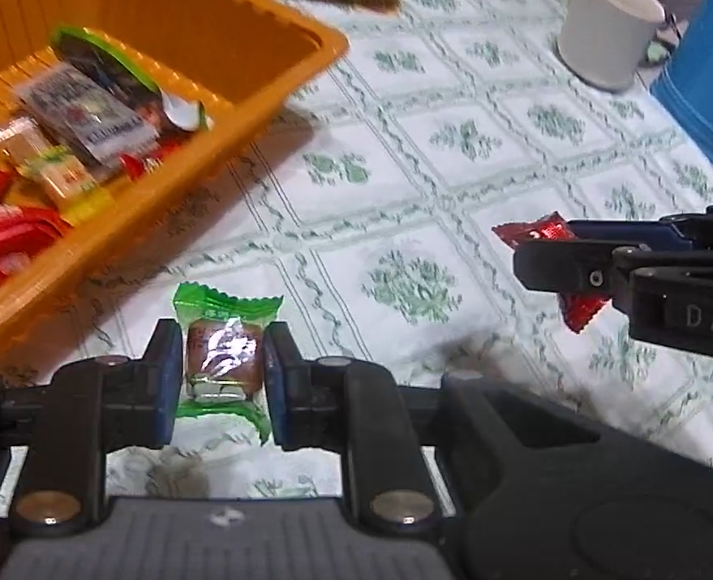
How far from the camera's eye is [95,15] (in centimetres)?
35.6

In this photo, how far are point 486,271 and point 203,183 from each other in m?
0.162

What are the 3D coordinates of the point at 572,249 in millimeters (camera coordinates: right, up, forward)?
(79, 12, 211)

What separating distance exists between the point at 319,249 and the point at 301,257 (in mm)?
11

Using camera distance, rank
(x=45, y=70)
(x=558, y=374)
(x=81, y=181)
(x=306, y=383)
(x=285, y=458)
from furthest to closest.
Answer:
1. (x=45, y=70)
2. (x=558, y=374)
3. (x=81, y=181)
4. (x=285, y=458)
5. (x=306, y=383)

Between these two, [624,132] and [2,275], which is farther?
[624,132]

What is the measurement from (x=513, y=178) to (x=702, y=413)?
0.641 ft

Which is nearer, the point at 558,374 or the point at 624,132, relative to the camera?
the point at 558,374

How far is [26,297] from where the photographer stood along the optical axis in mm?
177

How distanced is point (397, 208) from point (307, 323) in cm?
9.6

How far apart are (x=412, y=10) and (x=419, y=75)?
0.339 feet

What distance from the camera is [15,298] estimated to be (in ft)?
0.574

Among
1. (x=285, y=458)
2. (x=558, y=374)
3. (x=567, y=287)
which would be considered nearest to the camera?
(x=567, y=287)

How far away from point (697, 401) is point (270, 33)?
0.336 meters

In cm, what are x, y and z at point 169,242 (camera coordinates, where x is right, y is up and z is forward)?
(-9.1, 2.3, 28.5)

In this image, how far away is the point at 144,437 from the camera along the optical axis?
0.317 ft

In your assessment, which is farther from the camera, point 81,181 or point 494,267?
point 494,267

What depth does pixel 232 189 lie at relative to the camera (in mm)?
314

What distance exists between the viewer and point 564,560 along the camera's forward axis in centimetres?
5.7

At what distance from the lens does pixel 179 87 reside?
1.159ft

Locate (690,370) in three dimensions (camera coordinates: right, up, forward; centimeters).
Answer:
(20.8, -5.7, 33.1)

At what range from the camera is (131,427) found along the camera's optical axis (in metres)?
0.095

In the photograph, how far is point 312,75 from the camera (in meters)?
0.288
